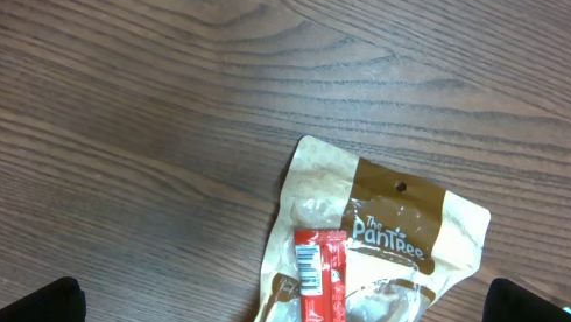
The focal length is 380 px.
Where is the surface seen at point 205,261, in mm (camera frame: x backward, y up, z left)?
(-271, -73, 58)

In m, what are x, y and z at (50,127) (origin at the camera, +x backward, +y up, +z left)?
(-0.250, 0.022, 0.158)

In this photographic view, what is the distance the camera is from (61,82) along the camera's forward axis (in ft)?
0.808

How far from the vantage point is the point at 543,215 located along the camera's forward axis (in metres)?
0.286

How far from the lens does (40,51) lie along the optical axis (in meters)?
0.242

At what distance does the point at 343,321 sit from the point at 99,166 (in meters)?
0.193

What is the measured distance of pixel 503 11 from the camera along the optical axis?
26.2 cm

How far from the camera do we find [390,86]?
0.862 feet

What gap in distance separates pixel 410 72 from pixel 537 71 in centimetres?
9.3

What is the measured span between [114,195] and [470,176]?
0.254 metres

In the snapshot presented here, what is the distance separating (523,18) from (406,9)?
8.4cm

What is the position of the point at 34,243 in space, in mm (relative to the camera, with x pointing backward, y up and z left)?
(-261, -58, 177)

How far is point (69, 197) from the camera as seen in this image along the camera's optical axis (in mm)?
258

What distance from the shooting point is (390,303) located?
255mm

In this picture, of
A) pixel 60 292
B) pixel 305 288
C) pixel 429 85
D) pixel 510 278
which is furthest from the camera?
pixel 510 278

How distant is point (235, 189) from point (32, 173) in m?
0.139

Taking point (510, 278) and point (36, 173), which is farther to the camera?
point (510, 278)

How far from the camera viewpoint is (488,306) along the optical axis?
0.087 metres

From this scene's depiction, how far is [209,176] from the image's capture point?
0.861 ft

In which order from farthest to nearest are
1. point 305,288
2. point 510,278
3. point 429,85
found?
point 510,278 > point 429,85 > point 305,288

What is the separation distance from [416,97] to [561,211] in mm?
145

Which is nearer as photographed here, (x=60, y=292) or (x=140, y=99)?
(x=60, y=292)
